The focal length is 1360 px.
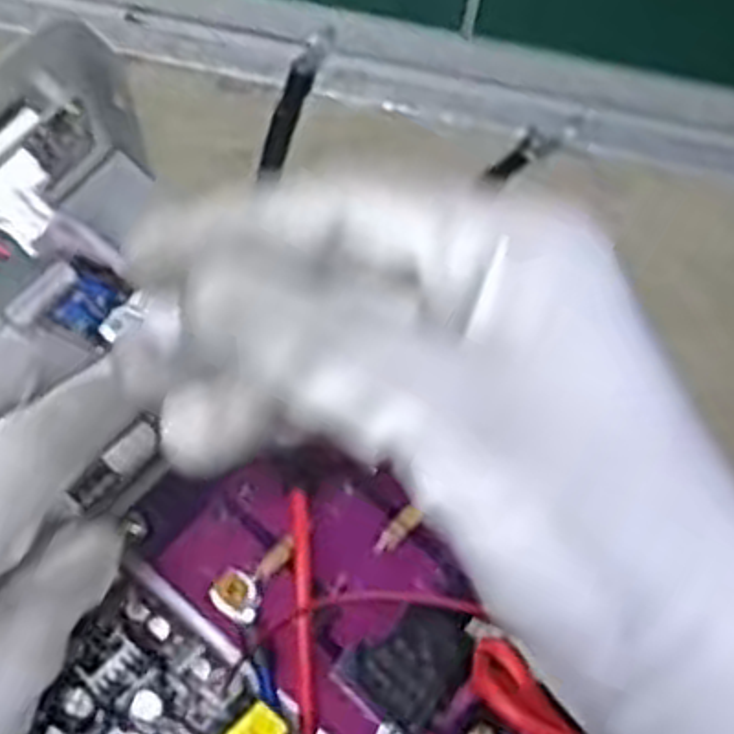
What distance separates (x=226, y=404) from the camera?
286 mm

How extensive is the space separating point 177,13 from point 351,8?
0.08m

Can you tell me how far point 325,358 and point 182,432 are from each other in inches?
1.99

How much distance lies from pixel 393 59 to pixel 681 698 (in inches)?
16.38

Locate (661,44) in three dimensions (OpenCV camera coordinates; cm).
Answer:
(13.1, -14.2, 62.5)

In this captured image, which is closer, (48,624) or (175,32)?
(48,624)

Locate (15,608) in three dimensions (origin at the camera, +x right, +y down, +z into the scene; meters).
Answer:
(-0.081, 0.055, 0.307)

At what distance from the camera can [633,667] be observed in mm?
256

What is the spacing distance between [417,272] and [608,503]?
61 millimetres

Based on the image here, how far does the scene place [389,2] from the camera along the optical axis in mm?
634

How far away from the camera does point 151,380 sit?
28.6 cm

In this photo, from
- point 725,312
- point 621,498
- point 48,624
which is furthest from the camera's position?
point 725,312

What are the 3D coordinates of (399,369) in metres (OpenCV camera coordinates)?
(0.006, 0.001, 0.248)

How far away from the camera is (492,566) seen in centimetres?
25.4

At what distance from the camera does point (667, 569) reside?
0.25m

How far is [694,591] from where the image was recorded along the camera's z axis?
24.6 centimetres

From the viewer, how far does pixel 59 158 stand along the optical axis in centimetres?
37.3

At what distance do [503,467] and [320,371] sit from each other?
0.04 m

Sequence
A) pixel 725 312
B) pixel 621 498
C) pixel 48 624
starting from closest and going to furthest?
pixel 621 498 → pixel 48 624 → pixel 725 312

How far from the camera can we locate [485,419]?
0.793 feet

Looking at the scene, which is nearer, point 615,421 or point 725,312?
point 615,421

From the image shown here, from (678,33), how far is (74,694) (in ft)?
1.38

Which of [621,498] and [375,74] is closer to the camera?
[621,498]
